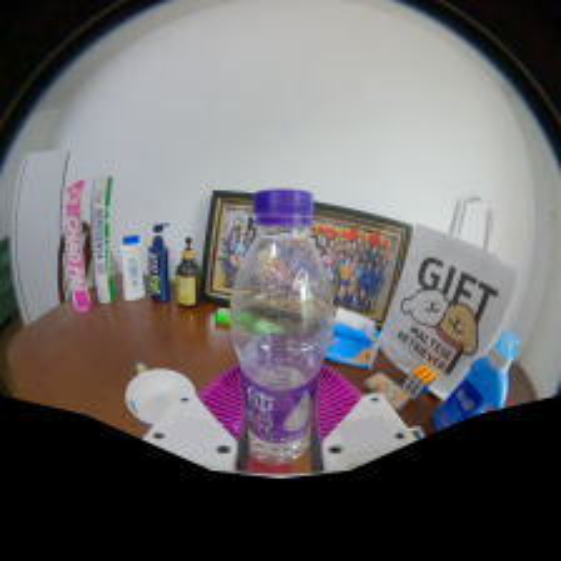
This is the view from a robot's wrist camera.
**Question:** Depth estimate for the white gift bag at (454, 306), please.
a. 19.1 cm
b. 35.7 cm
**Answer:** b.

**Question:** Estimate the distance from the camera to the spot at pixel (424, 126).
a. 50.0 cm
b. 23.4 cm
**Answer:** a.

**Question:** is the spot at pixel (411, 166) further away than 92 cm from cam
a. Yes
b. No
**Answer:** b.

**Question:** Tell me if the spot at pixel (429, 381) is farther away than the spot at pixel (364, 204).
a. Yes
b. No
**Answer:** b.

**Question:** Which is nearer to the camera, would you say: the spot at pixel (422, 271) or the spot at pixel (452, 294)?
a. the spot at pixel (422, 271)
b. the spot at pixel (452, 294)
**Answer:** b.

